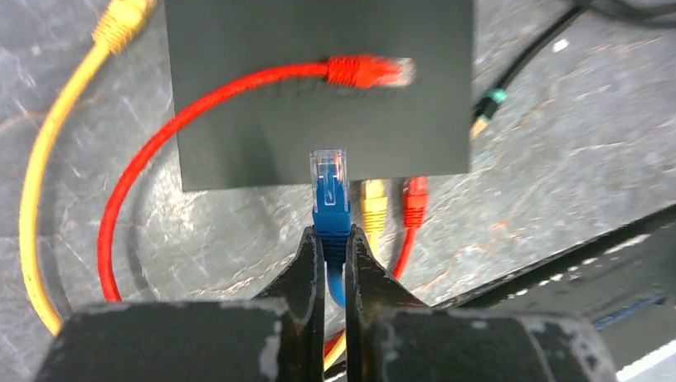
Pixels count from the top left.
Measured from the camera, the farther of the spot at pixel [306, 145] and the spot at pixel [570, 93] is the spot at pixel [570, 93].
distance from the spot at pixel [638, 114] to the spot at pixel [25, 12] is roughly 39.1 cm
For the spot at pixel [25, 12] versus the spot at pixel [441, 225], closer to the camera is the spot at pixel [25, 12].
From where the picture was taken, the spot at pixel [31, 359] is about 18.9 cm away.
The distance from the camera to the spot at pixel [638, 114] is 27.2 cm.
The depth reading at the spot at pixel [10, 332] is 18.5 cm.
